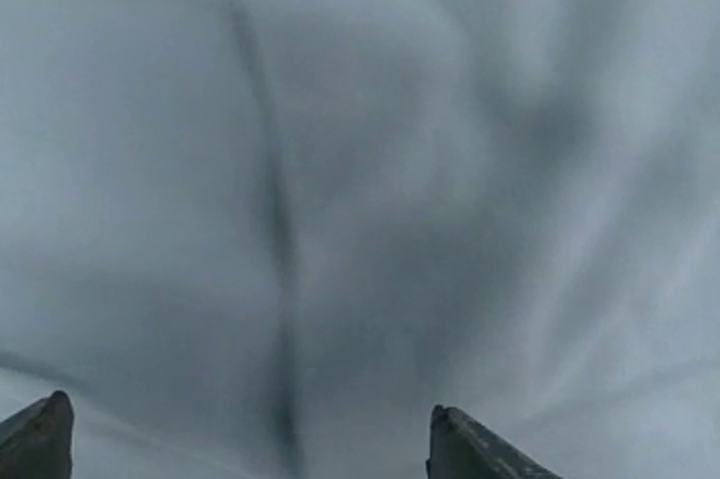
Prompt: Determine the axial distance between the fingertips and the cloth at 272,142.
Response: 65 mm

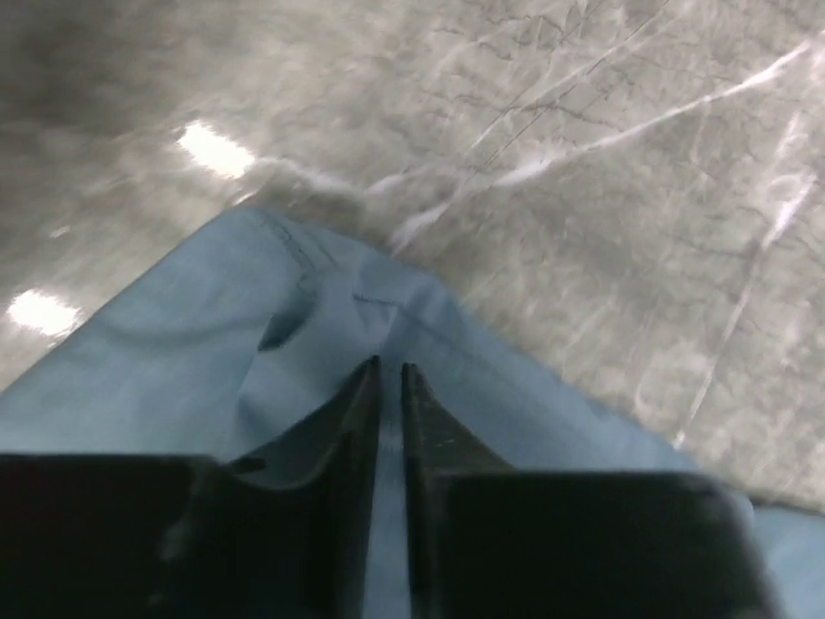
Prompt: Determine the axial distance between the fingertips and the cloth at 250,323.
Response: 11 mm

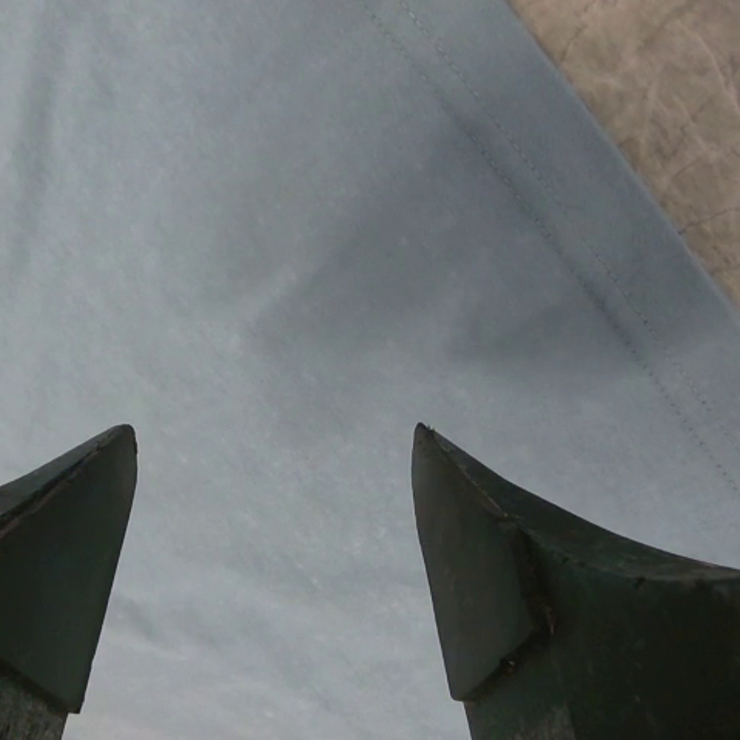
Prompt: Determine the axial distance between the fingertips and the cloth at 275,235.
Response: 58 mm

